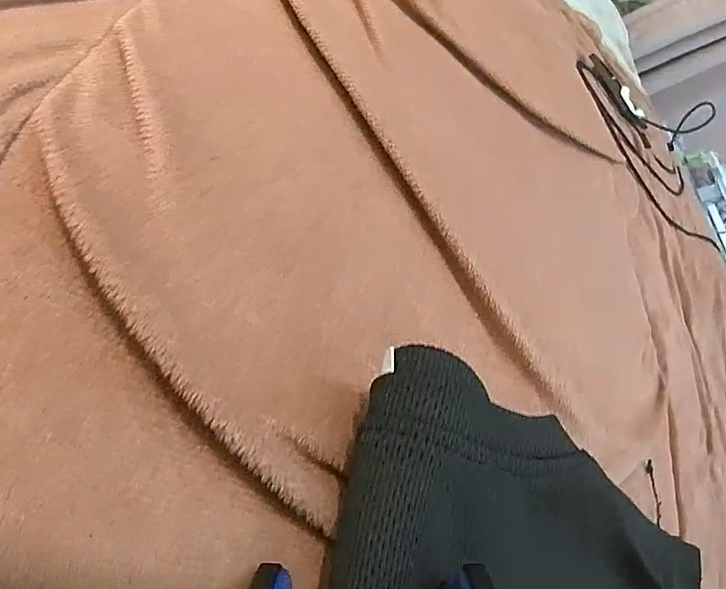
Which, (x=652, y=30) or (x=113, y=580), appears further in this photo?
(x=652, y=30)

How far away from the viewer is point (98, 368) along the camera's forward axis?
10.3 centimetres

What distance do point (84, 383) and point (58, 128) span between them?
0.067 metres

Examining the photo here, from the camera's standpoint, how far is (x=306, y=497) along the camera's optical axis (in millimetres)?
122

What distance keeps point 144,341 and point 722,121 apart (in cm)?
184.7

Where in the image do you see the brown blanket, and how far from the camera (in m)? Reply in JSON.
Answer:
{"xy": [8, 175], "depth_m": 0.105}

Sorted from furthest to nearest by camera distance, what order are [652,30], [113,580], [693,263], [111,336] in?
[652,30], [693,263], [111,336], [113,580]

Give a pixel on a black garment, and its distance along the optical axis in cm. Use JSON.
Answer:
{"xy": [505, 520], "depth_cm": 14.3}

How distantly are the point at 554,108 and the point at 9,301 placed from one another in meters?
0.395

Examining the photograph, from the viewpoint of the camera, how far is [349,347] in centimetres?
15.3

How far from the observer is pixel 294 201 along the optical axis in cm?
16.4

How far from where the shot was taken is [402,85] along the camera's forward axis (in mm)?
246

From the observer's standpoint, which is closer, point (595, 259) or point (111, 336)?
point (111, 336)

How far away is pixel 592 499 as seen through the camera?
170mm

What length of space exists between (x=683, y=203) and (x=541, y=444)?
1.986 feet

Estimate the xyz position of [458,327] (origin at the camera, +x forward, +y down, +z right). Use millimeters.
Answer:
(194, 11, 34)

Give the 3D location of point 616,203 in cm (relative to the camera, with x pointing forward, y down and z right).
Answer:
(43.1, -8.8, 21.2)

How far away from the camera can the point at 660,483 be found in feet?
0.953

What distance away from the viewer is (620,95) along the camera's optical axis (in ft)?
1.729
